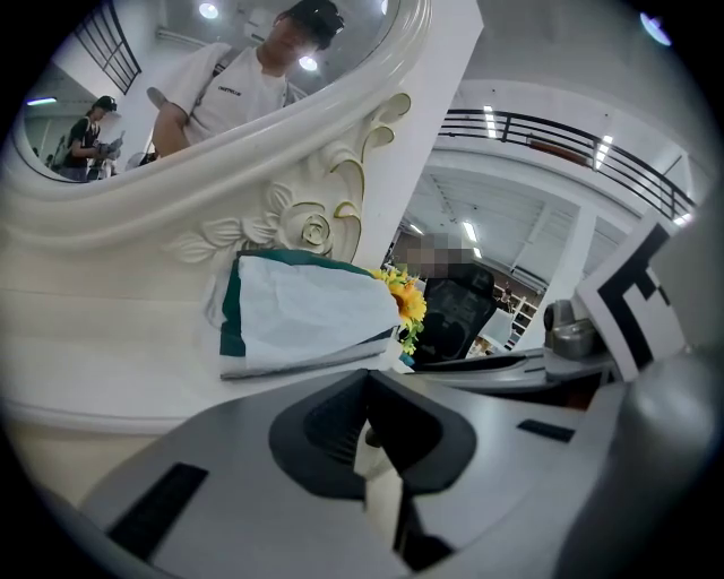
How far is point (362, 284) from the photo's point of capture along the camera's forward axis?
0.563 feet

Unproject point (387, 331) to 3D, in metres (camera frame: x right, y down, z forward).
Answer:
(0.024, 0.045, 0.173)

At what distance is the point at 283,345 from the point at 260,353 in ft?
0.047

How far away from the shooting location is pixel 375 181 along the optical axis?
255 mm

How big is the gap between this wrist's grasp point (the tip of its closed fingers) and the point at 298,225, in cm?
14.6

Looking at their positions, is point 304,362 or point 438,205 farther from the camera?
point 438,205

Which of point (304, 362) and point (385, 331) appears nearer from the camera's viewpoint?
point (304, 362)

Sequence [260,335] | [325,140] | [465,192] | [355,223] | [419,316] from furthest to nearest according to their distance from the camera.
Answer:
1. [465,192]
2. [419,316]
3. [355,223]
4. [325,140]
5. [260,335]

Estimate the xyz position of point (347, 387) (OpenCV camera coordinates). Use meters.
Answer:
(-0.009, 0.051, 0.082)

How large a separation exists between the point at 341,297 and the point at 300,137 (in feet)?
0.491

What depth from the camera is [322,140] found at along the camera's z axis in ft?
0.434

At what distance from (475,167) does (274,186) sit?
101.69 inches

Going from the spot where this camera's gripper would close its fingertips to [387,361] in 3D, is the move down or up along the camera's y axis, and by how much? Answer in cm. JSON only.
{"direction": "down", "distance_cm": 3.2}

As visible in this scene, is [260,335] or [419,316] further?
[419,316]

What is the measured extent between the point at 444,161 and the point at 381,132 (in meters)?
2.628

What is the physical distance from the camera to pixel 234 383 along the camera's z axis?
0.088 m

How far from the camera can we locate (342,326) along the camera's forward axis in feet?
0.428

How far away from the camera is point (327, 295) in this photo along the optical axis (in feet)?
0.447

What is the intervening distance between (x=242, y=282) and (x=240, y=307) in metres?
0.015

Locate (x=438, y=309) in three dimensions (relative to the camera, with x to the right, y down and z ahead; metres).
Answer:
(0.504, 0.141, 1.113)

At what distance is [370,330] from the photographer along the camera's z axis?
148 mm

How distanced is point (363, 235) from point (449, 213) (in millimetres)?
4300

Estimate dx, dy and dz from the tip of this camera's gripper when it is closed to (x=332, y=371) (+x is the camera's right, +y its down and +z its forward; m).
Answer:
(-0.037, 0.019, 0.030)

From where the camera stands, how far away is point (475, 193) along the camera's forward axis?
244.2 centimetres

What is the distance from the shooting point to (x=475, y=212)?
122.24 inches

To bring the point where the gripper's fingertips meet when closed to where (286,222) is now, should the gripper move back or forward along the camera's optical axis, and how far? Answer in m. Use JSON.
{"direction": "forward", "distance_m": 0.046}

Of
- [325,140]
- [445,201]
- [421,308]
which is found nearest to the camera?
[325,140]
